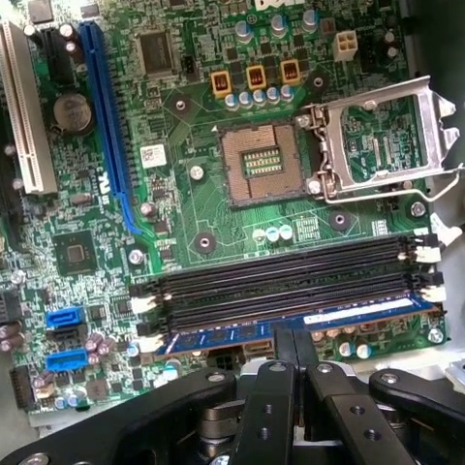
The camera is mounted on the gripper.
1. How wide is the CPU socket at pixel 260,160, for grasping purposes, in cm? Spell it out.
four centimetres
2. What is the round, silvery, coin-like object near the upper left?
A coin cell battery
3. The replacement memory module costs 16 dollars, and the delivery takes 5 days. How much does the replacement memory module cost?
The replacement memory module costs 16 dollars.
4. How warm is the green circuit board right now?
I can't tell its temperature from the photo.
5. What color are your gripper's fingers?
Black
